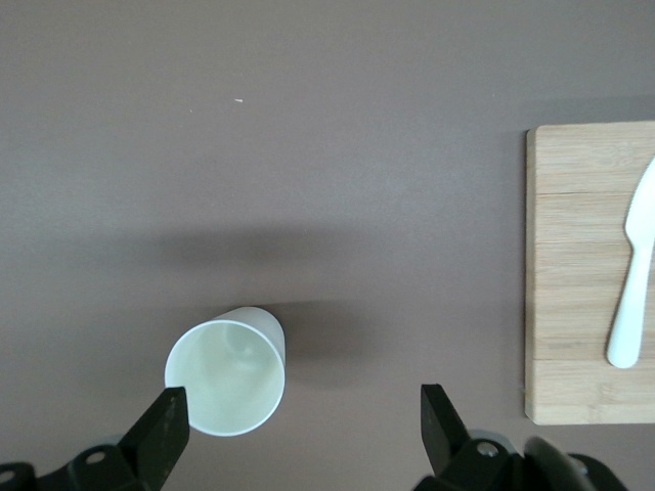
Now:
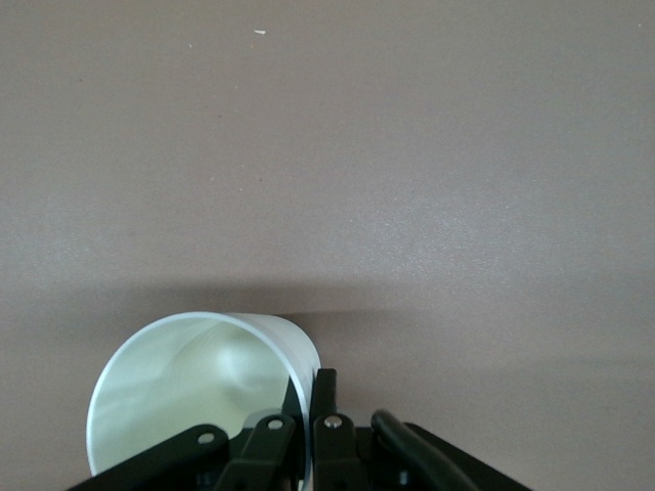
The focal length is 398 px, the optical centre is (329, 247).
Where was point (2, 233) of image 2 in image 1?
[82, 244]
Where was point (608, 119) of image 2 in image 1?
[479, 158]
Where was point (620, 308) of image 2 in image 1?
[481, 282]
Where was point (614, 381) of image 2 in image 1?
[475, 326]
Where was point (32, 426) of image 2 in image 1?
[117, 362]
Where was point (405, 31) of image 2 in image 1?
[344, 98]
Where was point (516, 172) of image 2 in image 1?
[417, 196]
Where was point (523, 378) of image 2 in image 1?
[419, 326]
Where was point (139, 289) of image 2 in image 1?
[176, 278]
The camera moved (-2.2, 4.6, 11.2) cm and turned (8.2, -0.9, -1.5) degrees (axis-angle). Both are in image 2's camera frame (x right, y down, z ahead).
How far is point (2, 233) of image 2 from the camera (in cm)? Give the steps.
Same point in image 1: (82, 244)
Lens distortion: small
With the camera's turn undone = (82, 244) rotated by (-8.2, 0.9, 1.5) degrees = (88, 295)
Disparity in x = 88 - 2 = 86 px
Pixels from centre = 88 - 329 = -241 px
Depth = (focal length × move right - pixels from centre × move ahead) / disparity = (398 × (-2.2) - (-241) × 11.2) / 86 = (-875.6 - (-2699.2)) / 86 = 1823.6 / 86 = 21.2 cm
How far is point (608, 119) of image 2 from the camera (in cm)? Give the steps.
Same point in image 1: (479, 158)
Lens distortion: small
With the camera's turn undone = (479, 158) rotated by (-8.2, 0.9, 1.5) degrees = (485, 220)
Disparity in x = 485 - 608 = -123 px
Pixels from centre = 485 - 329 = 156 px
Depth = (focal length × move right - pixels from centre × move ahead) / disparity = (398 × (-2.2) - 156 × 11.2) / (-123) = (-875.6 - 1747.2) / (-123) = -2622.8 / (-123) = 21.3 cm
